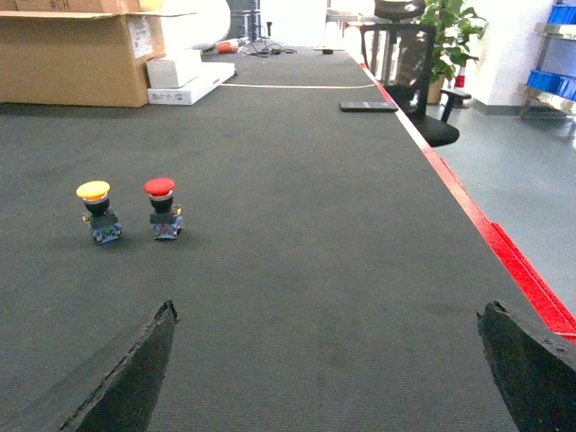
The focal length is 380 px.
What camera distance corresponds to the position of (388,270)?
0.468m

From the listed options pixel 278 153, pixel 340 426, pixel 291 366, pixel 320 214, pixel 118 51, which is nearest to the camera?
pixel 340 426

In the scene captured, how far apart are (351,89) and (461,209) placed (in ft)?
2.958

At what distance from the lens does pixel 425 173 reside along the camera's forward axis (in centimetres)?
74.4

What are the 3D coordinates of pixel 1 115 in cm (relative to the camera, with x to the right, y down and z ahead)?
(-80.2, -28.1, 107.6)

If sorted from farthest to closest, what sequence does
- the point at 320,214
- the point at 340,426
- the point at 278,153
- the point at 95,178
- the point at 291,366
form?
the point at 278,153 → the point at 95,178 → the point at 320,214 → the point at 291,366 → the point at 340,426

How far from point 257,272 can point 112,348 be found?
0.384m

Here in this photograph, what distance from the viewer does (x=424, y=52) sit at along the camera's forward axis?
7.874 feet

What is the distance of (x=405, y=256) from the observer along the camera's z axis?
49.6 cm

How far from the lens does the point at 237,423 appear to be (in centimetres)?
29.6

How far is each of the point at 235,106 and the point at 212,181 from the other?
54.8 centimetres

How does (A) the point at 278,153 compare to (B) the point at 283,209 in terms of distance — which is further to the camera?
(A) the point at 278,153

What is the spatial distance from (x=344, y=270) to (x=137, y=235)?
28.8cm

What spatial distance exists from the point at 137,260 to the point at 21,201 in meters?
0.295

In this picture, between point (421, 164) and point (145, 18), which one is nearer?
point (421, 164)

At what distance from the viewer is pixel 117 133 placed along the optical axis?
93.7cm

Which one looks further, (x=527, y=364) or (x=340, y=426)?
(x=340, y=426)

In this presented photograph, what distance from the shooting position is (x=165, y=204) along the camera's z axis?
49.9 centimetres

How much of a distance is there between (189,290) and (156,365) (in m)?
0.355

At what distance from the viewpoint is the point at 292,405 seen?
0.309 m

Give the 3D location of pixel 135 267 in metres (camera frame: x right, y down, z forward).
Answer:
(-0.186, 0.064, 0.466)

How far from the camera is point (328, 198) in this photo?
2.117 feet

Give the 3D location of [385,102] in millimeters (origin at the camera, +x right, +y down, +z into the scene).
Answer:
(301, -351, 1184)
